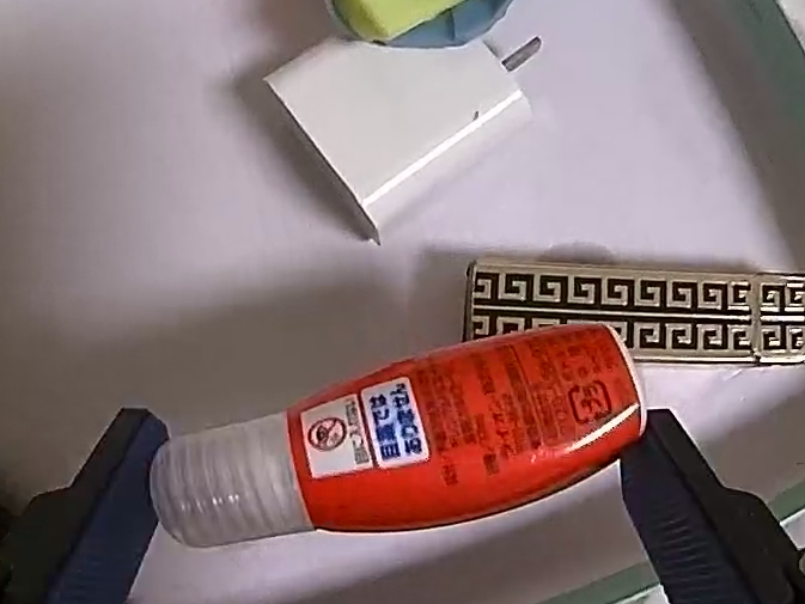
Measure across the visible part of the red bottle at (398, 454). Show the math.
Physical size ≈ 2.5 cm
Edges: (377, 369), (418, 531)
Size in pixels = √((418 - 377)² + (531 - 369)²) = 167 px
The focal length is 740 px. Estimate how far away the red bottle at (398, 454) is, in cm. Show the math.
Distance from the camera = focal length · physical size / size in pixels = 740 · 2.5 / 167 = 11.1 cm
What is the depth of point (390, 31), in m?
0.136
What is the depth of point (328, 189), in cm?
17.3
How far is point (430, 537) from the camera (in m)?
0.154
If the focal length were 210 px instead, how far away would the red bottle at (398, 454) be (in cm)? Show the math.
Distance from the camera = focal length · physical size / size in pixels = 210 · 2.5 / 167 = 3.1 cm
